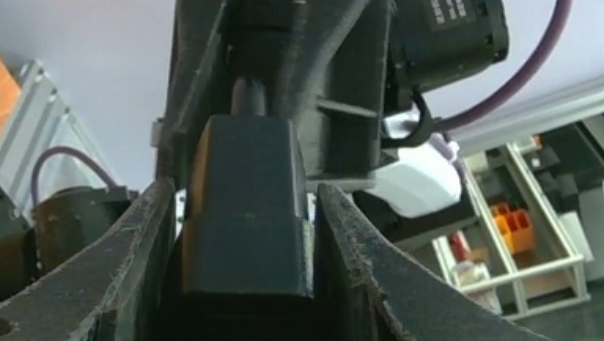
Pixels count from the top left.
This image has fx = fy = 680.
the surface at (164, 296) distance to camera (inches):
4.3
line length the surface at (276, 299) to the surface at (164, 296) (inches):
0.8
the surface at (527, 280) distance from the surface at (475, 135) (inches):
158.4
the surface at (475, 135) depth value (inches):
33.9
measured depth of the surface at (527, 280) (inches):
181.6
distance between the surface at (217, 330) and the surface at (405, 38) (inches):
8.6
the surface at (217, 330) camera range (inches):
4.0
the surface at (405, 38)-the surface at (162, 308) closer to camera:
surface at (162, 308)
